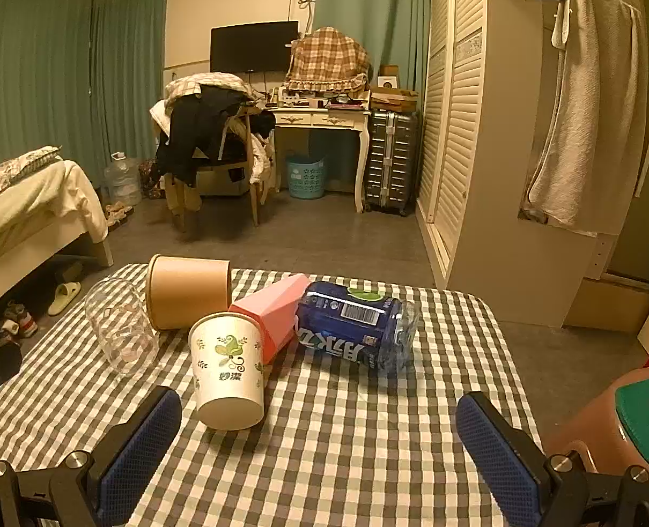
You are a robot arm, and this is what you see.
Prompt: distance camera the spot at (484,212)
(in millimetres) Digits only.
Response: 1027

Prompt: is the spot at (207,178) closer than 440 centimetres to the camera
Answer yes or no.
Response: yes

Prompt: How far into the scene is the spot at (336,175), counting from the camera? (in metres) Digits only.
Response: 2.528

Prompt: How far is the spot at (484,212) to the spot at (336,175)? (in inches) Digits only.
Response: 64.9

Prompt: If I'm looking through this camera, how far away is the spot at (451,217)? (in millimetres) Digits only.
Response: 1425

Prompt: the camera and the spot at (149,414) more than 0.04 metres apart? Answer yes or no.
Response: yes

